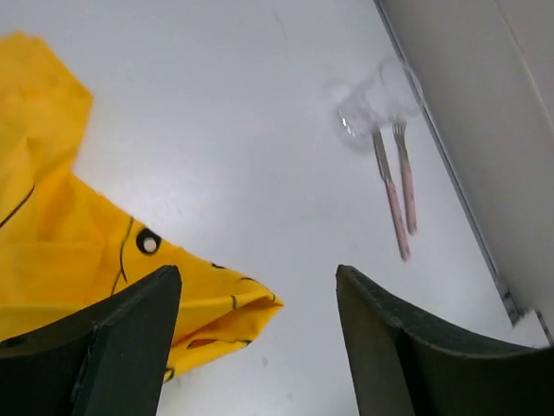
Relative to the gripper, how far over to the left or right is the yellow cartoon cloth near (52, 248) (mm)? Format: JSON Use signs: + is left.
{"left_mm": 163}

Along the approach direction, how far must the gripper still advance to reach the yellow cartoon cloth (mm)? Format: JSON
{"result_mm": 87}

